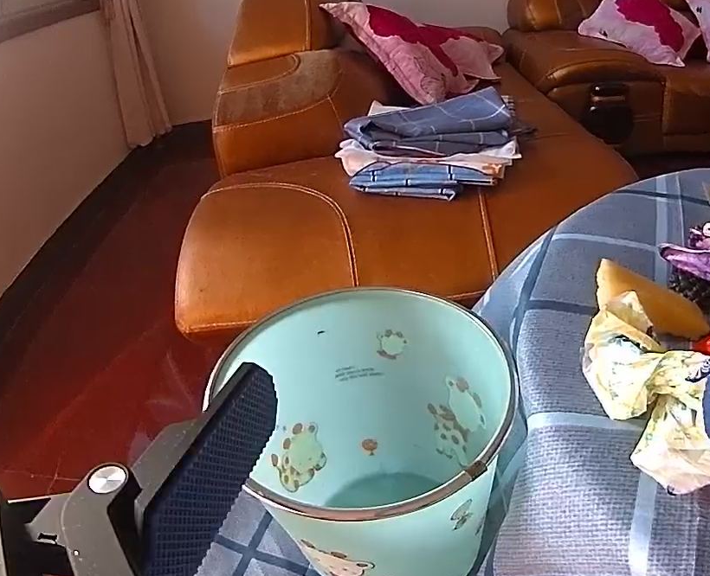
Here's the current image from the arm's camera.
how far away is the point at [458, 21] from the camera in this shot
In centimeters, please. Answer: I'd estimate 243.0 cm.
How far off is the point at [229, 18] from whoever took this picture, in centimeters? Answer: The depth is 242.8 cm.
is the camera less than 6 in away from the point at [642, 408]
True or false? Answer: False
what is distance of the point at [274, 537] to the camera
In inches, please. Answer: About 19.8 in from the camera.
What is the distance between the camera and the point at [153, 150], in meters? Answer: 2.580 m, roughly.
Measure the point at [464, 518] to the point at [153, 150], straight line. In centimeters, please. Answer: I get 264.9 cm.
